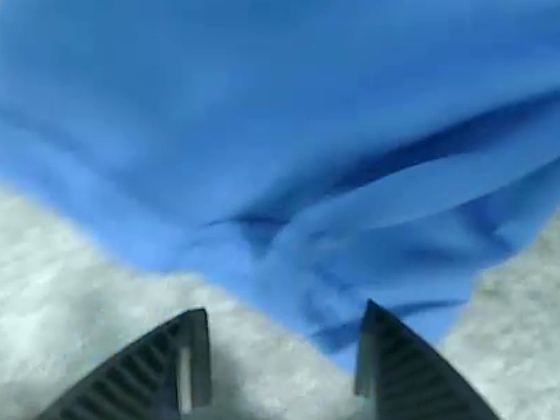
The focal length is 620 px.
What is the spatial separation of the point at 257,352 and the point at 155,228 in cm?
4.8

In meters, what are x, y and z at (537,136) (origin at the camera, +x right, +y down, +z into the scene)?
(0.062, -0.018, 0.157)

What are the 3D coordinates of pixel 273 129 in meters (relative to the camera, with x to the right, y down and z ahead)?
(-0.002, -0.021, 0.164)

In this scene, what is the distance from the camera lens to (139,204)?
0.570 ft

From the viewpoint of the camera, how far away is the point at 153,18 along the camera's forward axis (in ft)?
0.512

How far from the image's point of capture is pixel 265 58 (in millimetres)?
158

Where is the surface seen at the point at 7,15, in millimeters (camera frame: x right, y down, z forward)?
(-70, -50, 159)

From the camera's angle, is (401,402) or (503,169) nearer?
(401,402)

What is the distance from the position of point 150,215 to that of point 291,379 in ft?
0.215

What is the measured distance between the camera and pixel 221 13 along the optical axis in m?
0.154

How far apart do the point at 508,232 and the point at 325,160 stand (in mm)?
52

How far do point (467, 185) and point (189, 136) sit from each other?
73 mm

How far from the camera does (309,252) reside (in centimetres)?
17.3

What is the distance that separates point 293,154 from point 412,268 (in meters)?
0.045

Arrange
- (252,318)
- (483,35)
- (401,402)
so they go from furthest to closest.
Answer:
(252,318) > (483,35) > (401,402)

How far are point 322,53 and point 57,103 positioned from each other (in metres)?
0.072

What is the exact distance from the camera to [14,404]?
0.649 ft

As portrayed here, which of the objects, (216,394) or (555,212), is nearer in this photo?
(555,212)

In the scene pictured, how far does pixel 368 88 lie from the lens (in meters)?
0.157

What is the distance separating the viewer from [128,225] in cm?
17.6

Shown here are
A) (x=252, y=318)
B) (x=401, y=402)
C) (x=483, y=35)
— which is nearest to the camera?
(x=401, y=402)

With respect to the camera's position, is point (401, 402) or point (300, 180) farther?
point (300, 180)

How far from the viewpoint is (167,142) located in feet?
0.549
